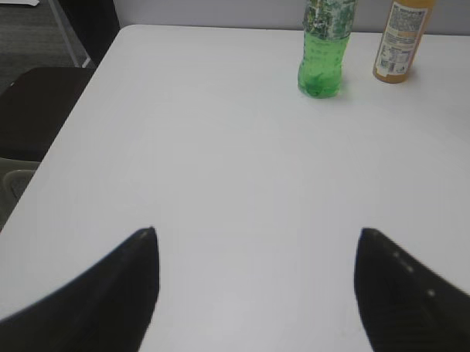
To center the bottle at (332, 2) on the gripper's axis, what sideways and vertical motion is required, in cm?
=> To line the gripper up with the bottle at (332, 2) in its own frame, it should move 9.6 centimeters to the right and 8.5 centimeters up.
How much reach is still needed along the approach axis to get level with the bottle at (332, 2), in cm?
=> The along-axis distance from the fingertips to the bottle at (332, 2) works out to 39.7 centimeters.
